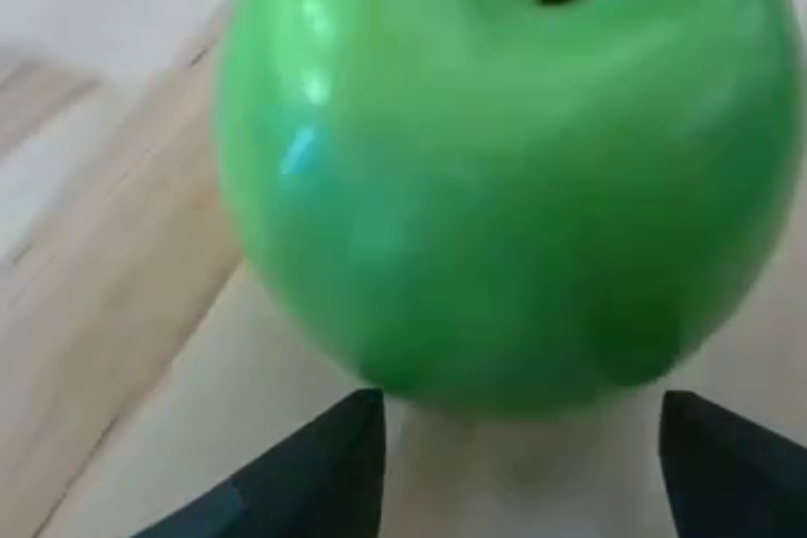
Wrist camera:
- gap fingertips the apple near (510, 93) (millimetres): 53
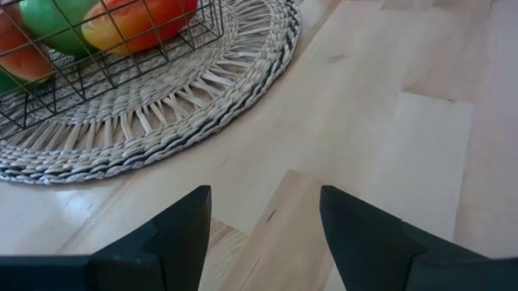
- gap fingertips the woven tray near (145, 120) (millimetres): 144
